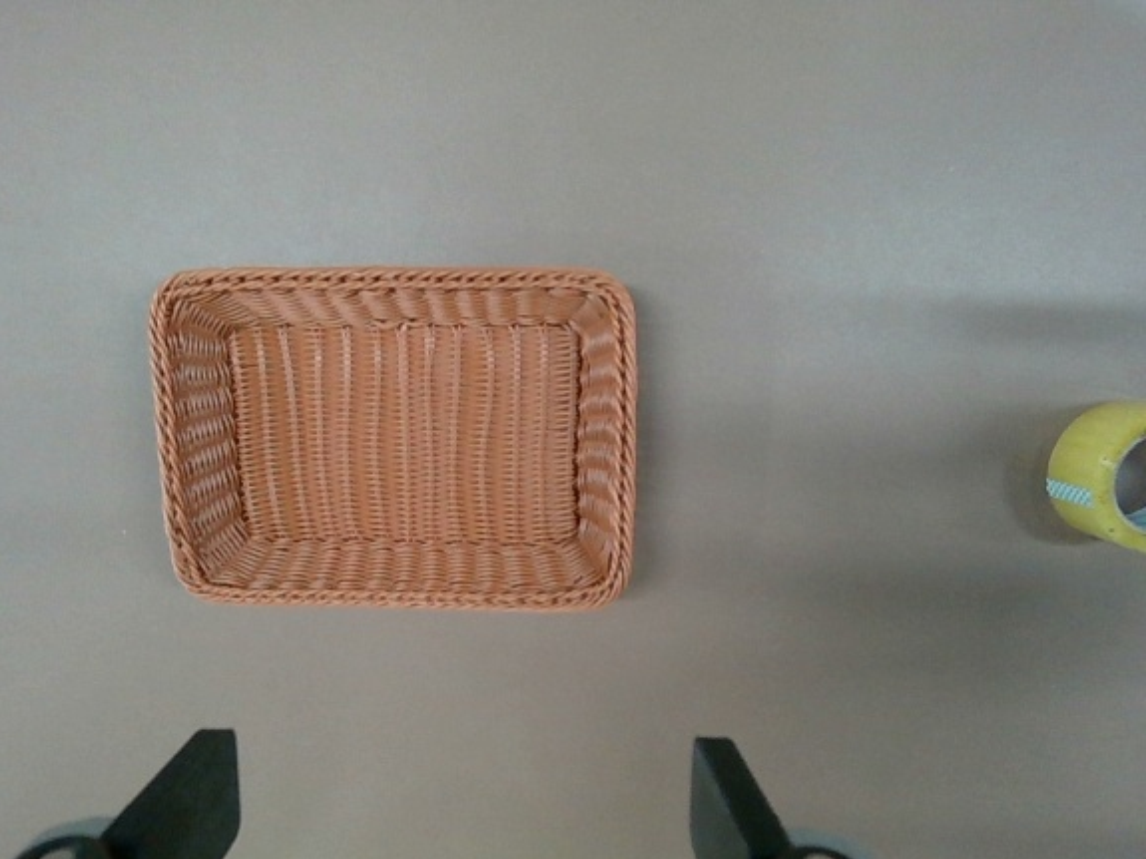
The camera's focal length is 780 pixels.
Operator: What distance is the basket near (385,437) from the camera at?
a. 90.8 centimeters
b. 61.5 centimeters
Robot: b
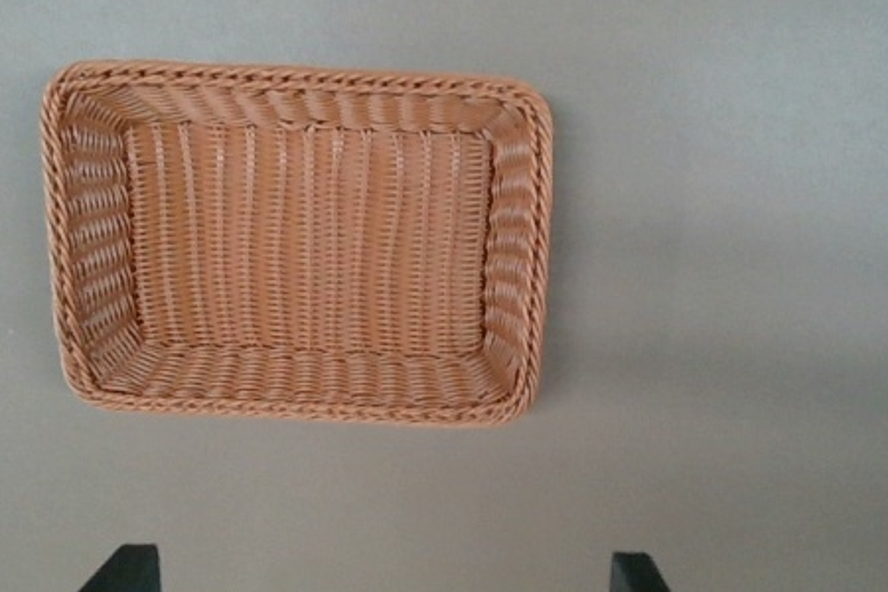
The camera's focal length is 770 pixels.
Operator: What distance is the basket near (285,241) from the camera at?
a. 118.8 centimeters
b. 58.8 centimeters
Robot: b
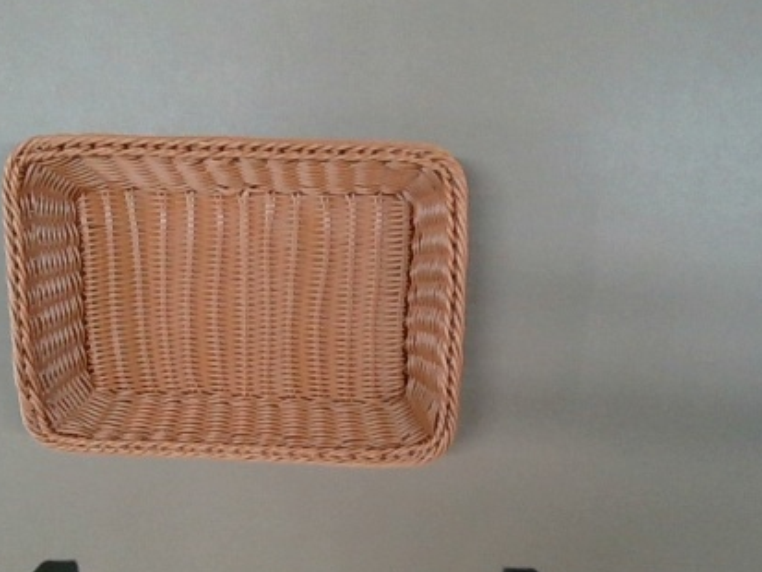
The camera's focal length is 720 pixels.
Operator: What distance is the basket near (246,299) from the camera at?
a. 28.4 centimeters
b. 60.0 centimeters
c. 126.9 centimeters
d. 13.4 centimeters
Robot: b
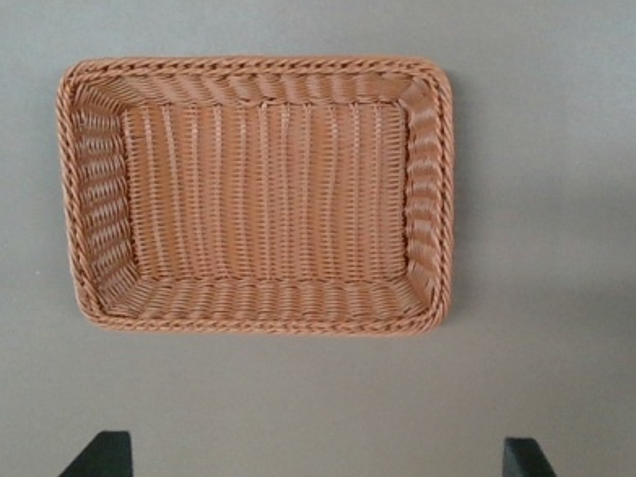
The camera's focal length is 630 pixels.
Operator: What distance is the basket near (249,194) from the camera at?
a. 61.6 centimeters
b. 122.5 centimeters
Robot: a
